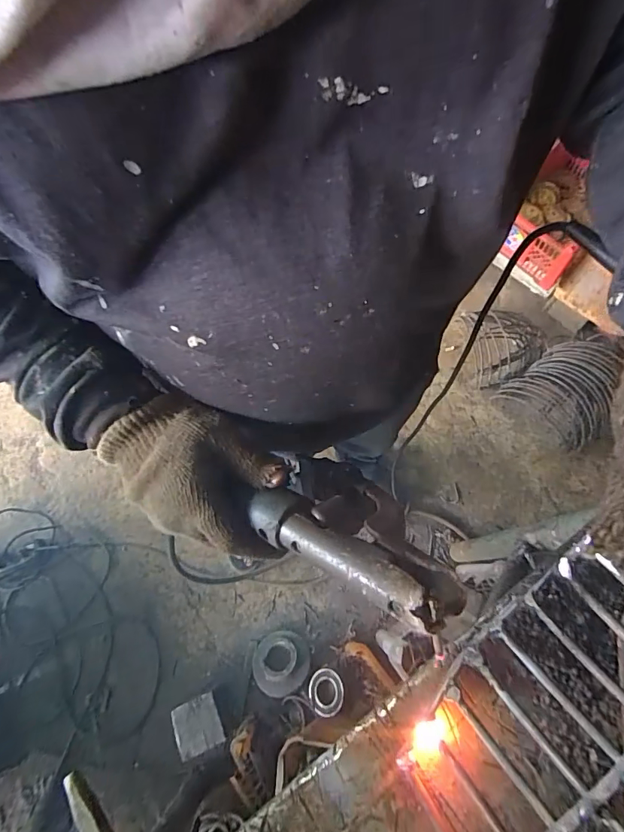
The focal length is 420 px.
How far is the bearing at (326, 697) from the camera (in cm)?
94.6
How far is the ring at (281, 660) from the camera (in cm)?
100.2
